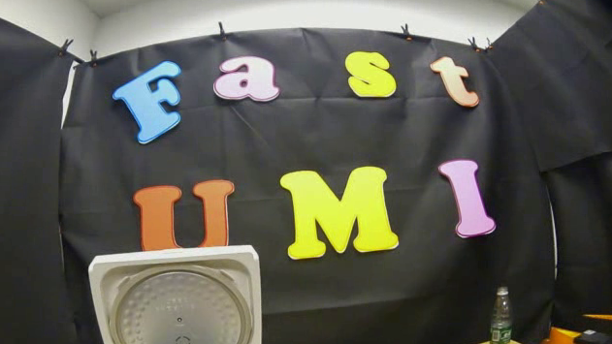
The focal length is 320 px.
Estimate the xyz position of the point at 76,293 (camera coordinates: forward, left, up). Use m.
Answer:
(0.695, 0.713, -0.397)

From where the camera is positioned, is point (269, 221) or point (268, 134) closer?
point (269, 221)

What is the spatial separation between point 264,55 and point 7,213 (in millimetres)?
1043

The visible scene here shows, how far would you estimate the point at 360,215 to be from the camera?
933 millimetres

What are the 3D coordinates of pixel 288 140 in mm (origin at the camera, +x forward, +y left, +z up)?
(996, 53, 118)

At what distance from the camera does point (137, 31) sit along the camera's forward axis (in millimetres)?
1222

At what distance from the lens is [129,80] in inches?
40.01

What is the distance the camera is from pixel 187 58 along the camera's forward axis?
107.1 cm

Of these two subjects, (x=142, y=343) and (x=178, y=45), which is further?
(x=178, y=45)

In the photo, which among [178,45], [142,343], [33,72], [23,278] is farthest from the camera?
[178,45]

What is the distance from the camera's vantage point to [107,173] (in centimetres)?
87.5

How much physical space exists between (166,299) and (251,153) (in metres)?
0.69

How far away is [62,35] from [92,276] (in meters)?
1.61

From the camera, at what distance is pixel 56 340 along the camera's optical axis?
53.6 centimetres

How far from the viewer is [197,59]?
3.523 feet

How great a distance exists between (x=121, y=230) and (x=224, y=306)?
65.5cm

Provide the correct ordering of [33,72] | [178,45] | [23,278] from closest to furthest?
[23,278]
[33,72]
[178,45]

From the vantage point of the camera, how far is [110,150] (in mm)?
912

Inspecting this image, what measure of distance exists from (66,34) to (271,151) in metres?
1.35

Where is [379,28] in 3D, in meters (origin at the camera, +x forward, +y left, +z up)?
(1.233, -0.358, 0.749)

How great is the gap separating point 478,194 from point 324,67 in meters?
0.73

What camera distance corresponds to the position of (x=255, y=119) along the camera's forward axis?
1.01 meters

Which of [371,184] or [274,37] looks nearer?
[371,184]
